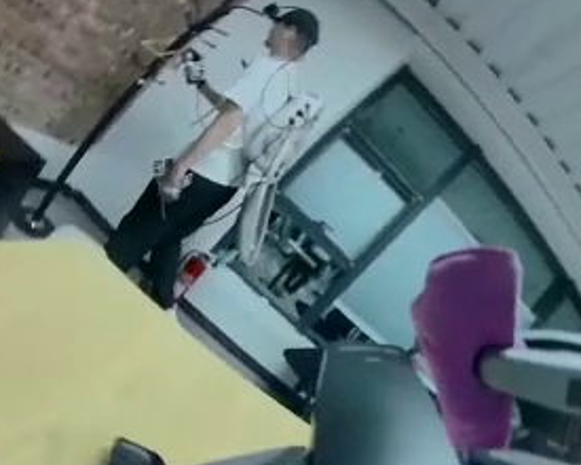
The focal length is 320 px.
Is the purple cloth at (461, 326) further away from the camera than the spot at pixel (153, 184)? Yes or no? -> No.
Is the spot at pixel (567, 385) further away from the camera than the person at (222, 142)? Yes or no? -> No.
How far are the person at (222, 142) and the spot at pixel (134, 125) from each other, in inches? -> Around 54.3 inches.
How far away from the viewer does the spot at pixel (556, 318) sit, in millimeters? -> Around 2359 millimeters.
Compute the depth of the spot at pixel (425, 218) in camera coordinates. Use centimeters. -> Around 250.7 centimeters.
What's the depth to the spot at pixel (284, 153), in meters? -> Around 1.420 meters.
